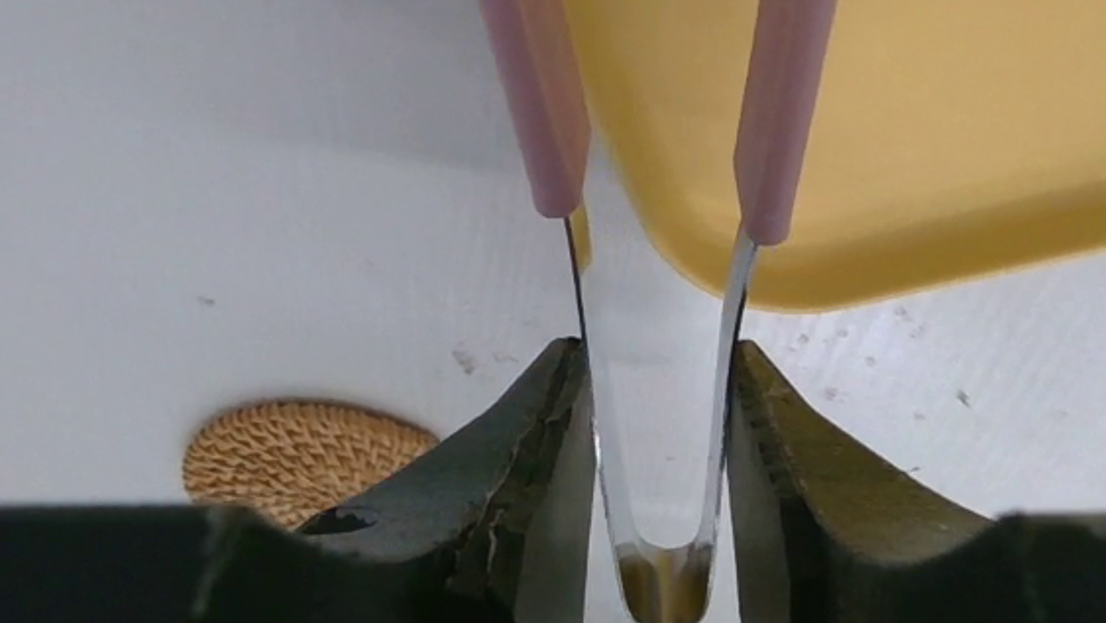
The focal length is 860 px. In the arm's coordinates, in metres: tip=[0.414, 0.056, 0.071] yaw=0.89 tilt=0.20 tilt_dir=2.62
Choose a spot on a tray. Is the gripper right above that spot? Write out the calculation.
Tray: at (1055, 116)
Where the gripper would land: (673, 203)
Offset right in the image ≈ 0.076 m
Offset up in the image ≈ 0.023 m
Image right, in the arm's axes = (cos(yaw), sin(yaw)) = (cos(0.89), sin(0.89)) = (0.629, 0.777)
Image up, in the arm's axes = (-sin(yaw), cos(yaw)) = (-0.777, 0.629)
Move = offset right × image right + offset up × image up = 0.076 × (0.629, 0.777) + 0.023 × (-0.777, 0.629) = (0.030, 0.074) m
New position = tip + move = (0.414, 0.056) + (0.030, 0.074) = (0.444, 0.130) m
Distance to move = √(0.030² + 0.074²) = 0.080 m
Lined up (within 0.02 m)? 0.080 ≥ 0.02, so no
